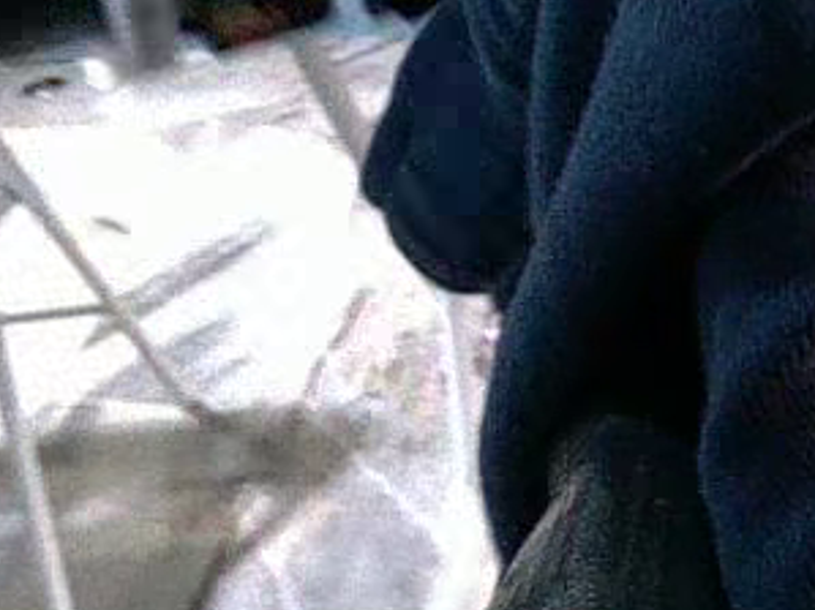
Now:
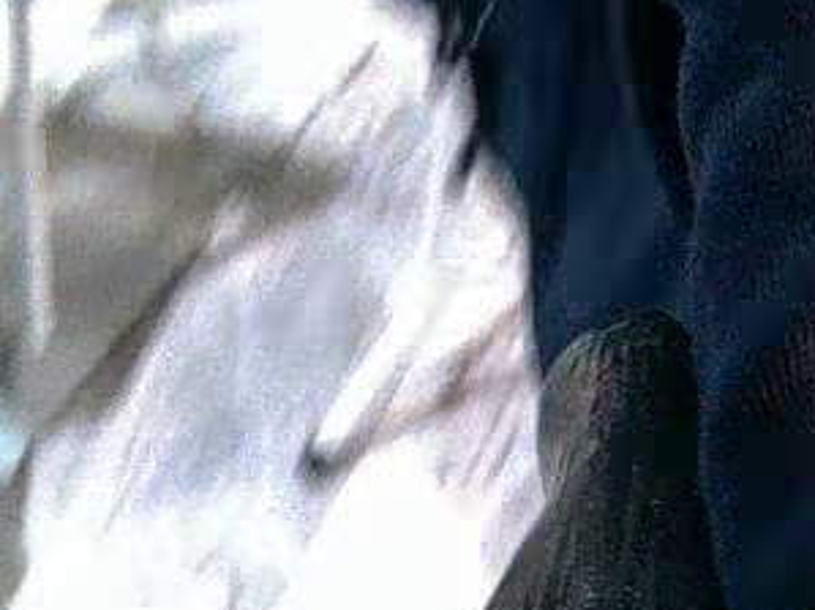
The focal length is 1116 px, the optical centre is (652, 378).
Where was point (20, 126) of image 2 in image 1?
[19, 459]
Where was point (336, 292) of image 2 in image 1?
[380, 554]
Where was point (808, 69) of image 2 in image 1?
moved
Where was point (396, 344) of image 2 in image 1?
[454, 593]
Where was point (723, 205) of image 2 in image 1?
on the gripper
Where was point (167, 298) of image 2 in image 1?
[203, 607]
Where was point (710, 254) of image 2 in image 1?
on the gripper
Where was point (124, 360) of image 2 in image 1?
out of view
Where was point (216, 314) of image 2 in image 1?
out of view
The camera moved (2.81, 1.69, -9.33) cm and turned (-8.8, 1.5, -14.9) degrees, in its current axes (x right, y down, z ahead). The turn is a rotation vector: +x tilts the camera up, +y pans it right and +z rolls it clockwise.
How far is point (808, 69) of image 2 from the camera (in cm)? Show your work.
In image 1: it moved, so can't triangulate
Estimated depth: about 7.5 cm
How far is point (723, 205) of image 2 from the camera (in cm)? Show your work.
In image 1: it moves with the camera, so can't triangulate
Estimated depth: about 7.1 cm
